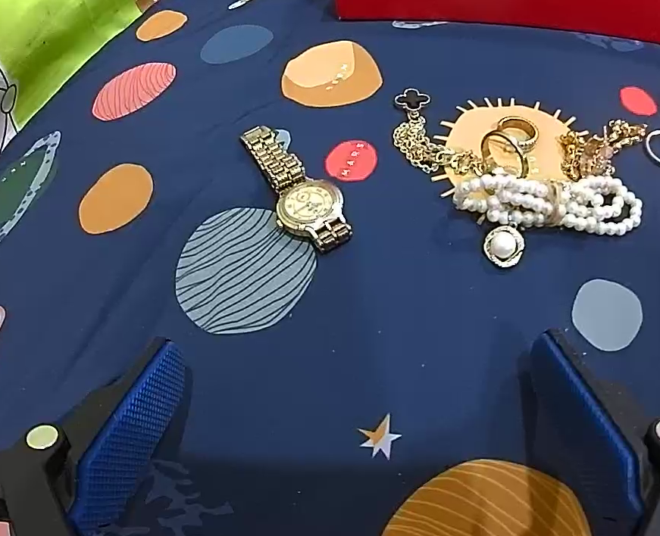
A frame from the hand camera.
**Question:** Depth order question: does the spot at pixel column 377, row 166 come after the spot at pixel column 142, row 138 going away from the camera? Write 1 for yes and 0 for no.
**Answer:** 0

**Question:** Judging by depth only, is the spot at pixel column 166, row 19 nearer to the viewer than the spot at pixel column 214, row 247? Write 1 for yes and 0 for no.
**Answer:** 0

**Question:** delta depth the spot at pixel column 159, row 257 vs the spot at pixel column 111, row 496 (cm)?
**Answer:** 8 cm

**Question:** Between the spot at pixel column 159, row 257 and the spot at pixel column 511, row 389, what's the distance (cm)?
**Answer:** 12 cm

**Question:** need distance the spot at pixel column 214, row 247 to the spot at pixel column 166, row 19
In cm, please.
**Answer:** 20 cm

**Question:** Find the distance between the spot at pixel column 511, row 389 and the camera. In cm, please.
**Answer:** 12 cm

